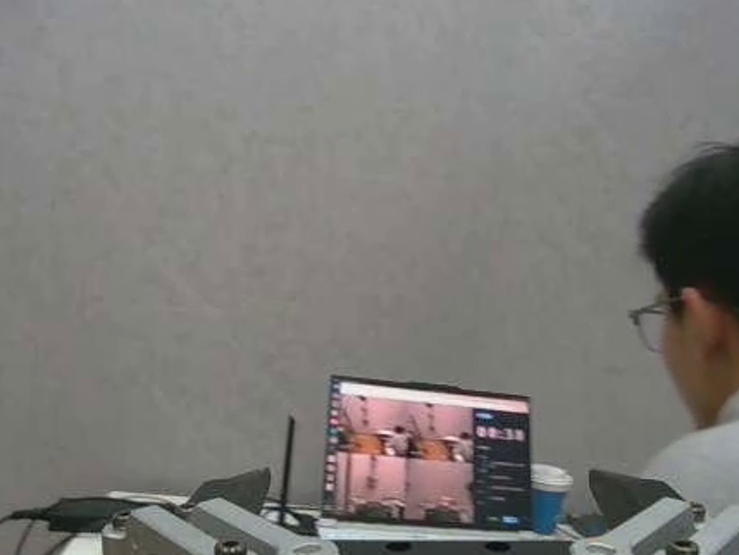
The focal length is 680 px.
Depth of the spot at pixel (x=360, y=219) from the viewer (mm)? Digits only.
1247
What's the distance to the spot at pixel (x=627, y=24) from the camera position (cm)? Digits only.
134.9
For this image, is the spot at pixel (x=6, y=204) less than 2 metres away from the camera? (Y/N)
Y
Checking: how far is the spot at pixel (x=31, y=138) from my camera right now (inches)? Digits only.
45.9
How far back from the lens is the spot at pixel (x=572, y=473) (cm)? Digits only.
128.6
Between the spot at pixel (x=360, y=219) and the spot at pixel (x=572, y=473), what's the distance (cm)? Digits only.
64.3
